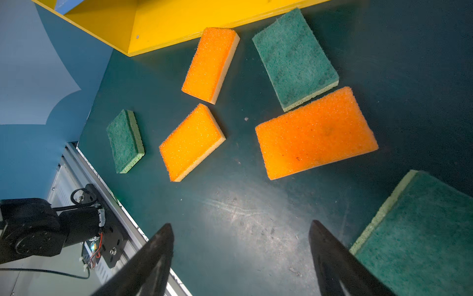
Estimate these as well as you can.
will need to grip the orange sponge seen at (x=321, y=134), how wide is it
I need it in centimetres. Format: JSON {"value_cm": 6.6}
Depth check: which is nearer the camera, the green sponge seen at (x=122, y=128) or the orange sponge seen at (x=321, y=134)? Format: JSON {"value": "orange sponge"}
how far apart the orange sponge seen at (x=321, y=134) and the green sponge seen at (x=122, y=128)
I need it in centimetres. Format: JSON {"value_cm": 39.3}
